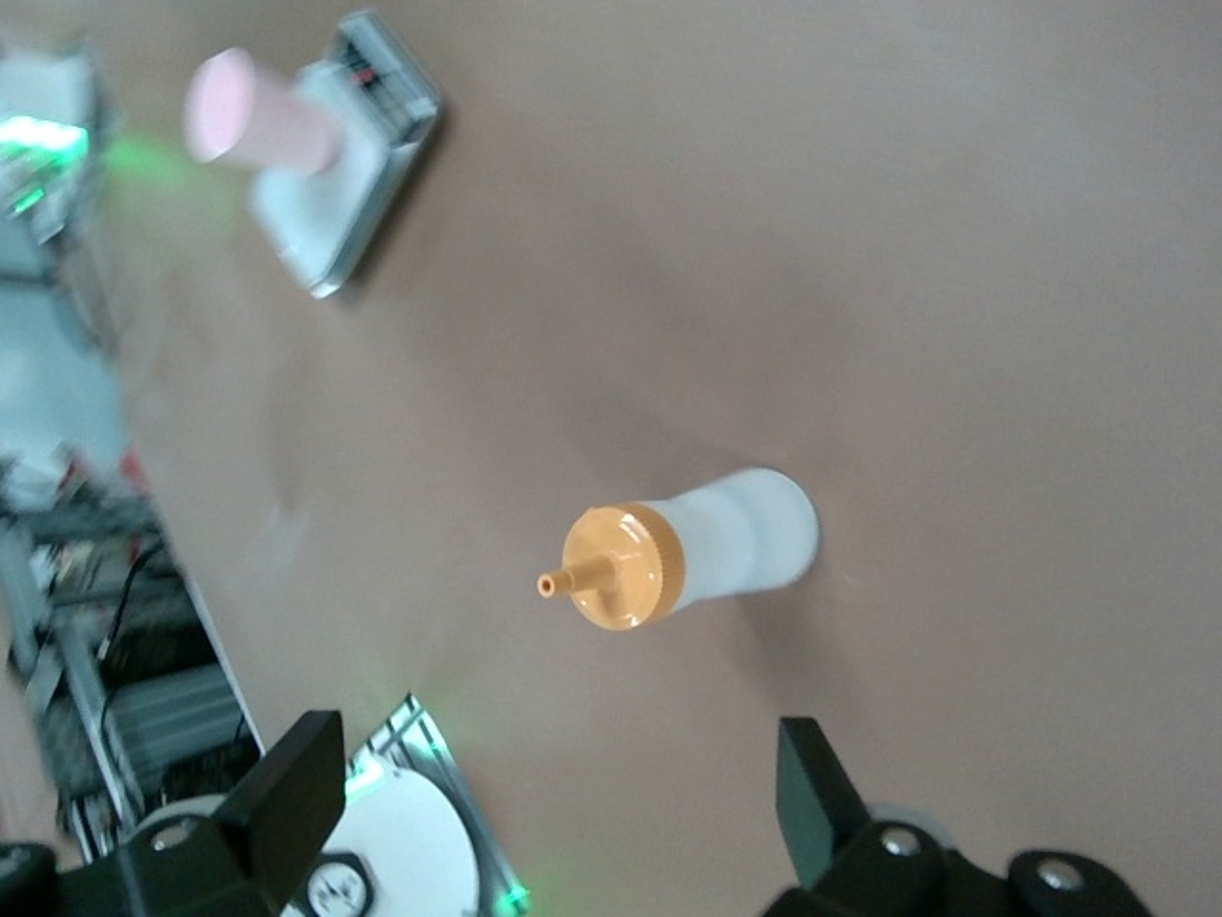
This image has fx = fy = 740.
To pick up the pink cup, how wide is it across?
0.071 m.
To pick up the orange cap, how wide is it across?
0.055 m.
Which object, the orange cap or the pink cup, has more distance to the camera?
The pink cup.
